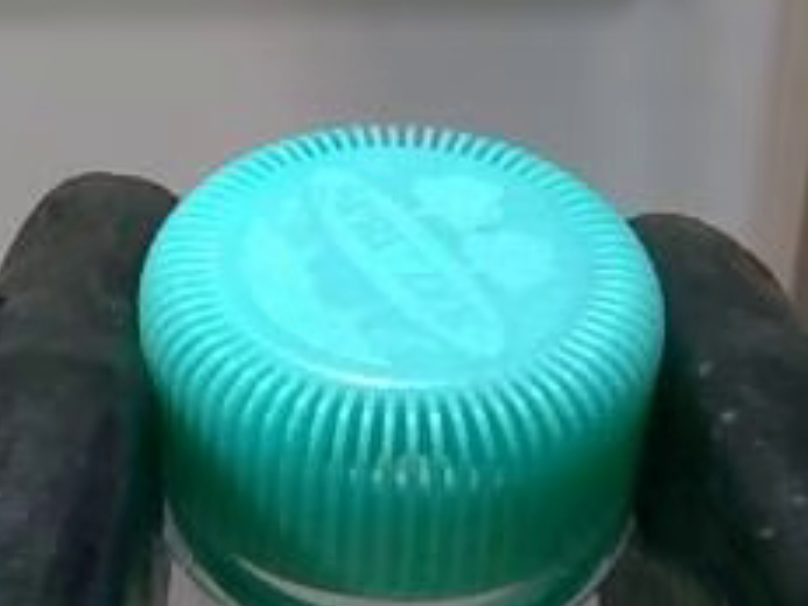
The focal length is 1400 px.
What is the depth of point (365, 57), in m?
0.368
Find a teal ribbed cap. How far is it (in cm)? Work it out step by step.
Pixel: (400, 324)
Edges: (159, 392), (648, 392)
Apparent span = 648 − 159 = 489 px
True span ≈ 2.7 cm
Distance from the camera = focal length × true span / apparent span = 1400 × 2.7 / 489 = 7.7 cm
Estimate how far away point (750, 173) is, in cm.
30.3
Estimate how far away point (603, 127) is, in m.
0.358
